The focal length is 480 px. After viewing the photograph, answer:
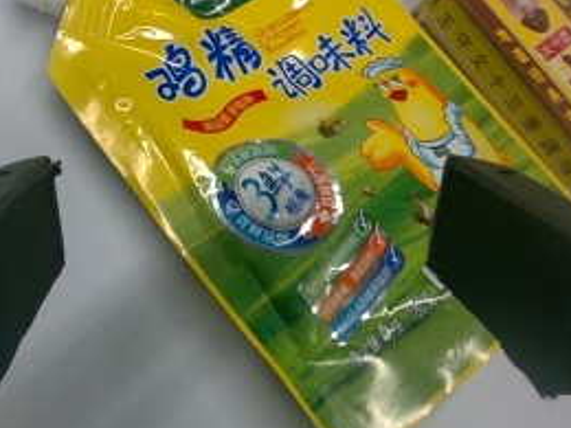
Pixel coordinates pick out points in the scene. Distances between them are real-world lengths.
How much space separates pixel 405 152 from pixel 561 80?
9.2cm

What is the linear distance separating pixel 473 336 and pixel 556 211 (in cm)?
8.5

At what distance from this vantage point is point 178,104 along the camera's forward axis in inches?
6.12

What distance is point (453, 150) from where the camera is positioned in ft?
0.602

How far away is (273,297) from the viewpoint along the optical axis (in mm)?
141

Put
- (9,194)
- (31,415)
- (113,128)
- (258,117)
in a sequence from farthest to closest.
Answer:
(258,117)
(113,128)
(31,415)
(9,194)

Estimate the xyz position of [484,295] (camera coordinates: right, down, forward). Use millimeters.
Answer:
(36, 15, 93)

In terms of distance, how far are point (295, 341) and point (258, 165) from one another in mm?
56

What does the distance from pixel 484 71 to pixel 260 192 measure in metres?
0.131

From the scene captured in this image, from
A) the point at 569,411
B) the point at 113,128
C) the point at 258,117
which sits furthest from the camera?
the point at 569,411

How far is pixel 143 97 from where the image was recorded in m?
0.151

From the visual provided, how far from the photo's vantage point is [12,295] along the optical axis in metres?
0.075

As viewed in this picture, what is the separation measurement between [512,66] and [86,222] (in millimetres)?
182

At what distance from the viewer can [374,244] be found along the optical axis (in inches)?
6.05

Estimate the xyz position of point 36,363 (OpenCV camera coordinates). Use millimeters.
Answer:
(-71, 43, 127)

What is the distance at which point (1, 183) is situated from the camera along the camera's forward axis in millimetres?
82

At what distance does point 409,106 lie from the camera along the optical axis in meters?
0.186

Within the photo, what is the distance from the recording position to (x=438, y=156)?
0.179 metres

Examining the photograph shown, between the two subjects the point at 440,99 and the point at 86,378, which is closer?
the point at 86,378

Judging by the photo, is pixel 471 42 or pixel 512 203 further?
pixel 471 42

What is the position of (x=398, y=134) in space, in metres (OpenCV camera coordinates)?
(0.039, -0.028, 0.177)

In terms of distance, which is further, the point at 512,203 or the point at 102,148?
the point at 102,148

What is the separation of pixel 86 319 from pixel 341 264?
78 mm
